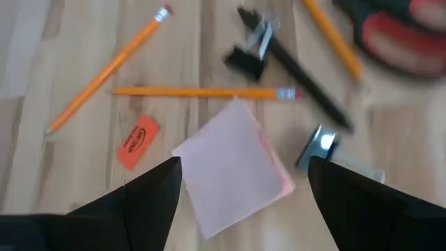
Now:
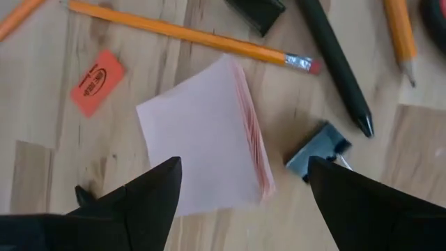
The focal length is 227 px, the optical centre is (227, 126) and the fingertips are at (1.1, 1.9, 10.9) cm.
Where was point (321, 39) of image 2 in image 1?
[297, 74]
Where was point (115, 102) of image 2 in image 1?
[153, 152]
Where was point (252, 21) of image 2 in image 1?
[247, 72]
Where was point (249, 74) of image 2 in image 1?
[254, 110]
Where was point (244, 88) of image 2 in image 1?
[253, 118]
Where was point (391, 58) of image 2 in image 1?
[348, 79]
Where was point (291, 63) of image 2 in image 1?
[281, 95]
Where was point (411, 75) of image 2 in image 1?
[365, 86]
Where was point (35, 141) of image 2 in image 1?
[87, 198]
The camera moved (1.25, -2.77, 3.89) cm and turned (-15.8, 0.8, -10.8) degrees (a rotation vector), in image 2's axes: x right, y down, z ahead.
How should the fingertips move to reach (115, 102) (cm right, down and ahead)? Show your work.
In image 1: (153, 152)
Lens distortion: small
Corrected for the turn = (153, 152) rotated by (15.8, -0.8, 10.8) degrees = (151, 74)
Disparity in x = 151 - 115 = 36 px
Pixels from centre = 151 - 227 = -76 px
Depth = (focal length × move right - pixels from centre × move ahead) / disparity = (227 × 1.25 - (-76) × 3.89) / 36 = (283.75 - (-295.64)) / 36 = 579.39 / 36 = 16.1 cm
Right of the camera = (x - centre x) × depth / focal length = (115 - 227) × 16.1 / 227 = -7.9 cm
Down from the camera = (y - centre y) × depth / focal length = (102 - 126) × 16.1 / 227 = -1.7 cm
From the fingertips = (right, down, depth) - fingertips = (-7.9, -1.7, 16.1) - (1.1, 1.9, 10.9) = (-9.0, -3.6, 5.2) cm
Between the fingers? no
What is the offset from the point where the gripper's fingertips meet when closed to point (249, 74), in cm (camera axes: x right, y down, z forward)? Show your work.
In image 1: (254, 110)
Lens distortion: small
Corrected for the turn = (254, 110) rotated by (15.8, -0.8, 10.8) degrees = (261, 50)
Disparity in y = 50 - 74 = -24 px
Pixels from centre = 50 - 126 = -76 px
Depth = (focal length × move down - pixels from centre × move ahead) / disparity = (227 × (-2.77) - (-76) × 3.89) / (-24) = (-628.79 - (-295.64)) / (-24) = -333.15 / (-24) = 13.9 cm
Right of the camera = (x - centre x) × depth / focal length = (249 - 227) × 13.9 / 227 = 1.3 cm
Down from the camera = (y - centre y) × depth / focal length = (74 - 126) × 13.9 / 227 = -3.2 cm
From the fingertips = (right, down, depth) - fingertips = (1.3, -3.2, 13.9) - (1.1, 1.9, 10.9) = (0.2, -5.1, 3.0) cm
Between the fingers? no
